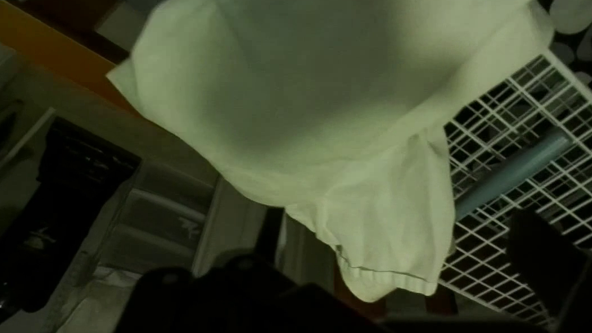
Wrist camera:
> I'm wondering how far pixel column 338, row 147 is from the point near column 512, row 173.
14.6 cm
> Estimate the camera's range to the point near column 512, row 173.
33.1 cm
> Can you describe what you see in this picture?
A pale, light-coloured piece of fabric hangs in a dimly lit space, with a white wire grid on the right and a black object and clear plastic containers on the left.
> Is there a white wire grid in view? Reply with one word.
Yes
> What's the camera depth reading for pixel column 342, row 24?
28.1 cm
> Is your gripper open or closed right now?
It appears to be open.
